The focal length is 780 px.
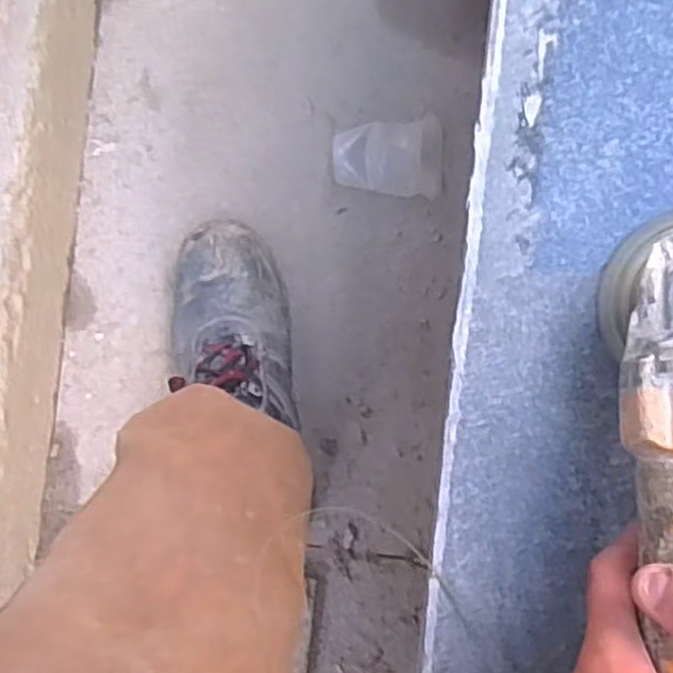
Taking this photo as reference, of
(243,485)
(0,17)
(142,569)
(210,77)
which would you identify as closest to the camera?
(142,569)

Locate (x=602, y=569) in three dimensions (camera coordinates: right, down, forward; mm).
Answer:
(109, 95, 313)

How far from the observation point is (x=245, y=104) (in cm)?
78.3

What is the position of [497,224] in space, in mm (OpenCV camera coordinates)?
(80, -56, 381)

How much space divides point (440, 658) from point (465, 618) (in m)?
0.023

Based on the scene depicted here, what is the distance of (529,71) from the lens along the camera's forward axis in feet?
1.244

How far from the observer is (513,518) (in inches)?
14.92

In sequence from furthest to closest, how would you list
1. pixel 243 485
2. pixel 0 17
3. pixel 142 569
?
pixel 0 17
pixel 243 485
pixel 142 569

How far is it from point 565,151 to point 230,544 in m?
0.270

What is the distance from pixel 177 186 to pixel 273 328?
0.614ft

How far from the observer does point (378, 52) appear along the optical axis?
76.5 cm

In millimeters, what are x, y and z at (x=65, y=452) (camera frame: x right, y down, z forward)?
(-272, 117, 800)

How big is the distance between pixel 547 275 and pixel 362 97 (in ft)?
1.465

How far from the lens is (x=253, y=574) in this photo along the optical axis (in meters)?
0.424

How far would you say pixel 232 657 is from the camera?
13.73 inches

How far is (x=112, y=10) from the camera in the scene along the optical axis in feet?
2.603

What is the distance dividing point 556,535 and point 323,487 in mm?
411

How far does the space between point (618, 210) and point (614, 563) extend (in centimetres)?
16.8

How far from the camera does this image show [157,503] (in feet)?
1.337

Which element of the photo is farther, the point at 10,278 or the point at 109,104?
the point at 109,104

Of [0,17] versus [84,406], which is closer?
[0,17]

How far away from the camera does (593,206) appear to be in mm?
375

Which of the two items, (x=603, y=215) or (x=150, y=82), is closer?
(x=603, y=215)
